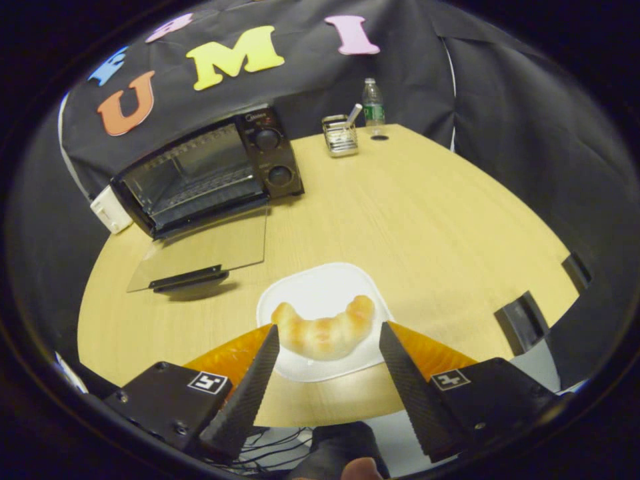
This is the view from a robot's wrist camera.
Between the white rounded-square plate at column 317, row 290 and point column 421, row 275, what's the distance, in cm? About 12.6 cm.
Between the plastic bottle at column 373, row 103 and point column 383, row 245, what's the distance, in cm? About 54.8 cm.
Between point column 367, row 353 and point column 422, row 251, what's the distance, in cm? About 16.1 cm.
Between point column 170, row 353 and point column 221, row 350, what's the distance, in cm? About 22.4 cm.
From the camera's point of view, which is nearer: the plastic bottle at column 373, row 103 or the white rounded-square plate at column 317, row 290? The white rounded-square plate.
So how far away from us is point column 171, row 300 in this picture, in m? About 0.277 m.
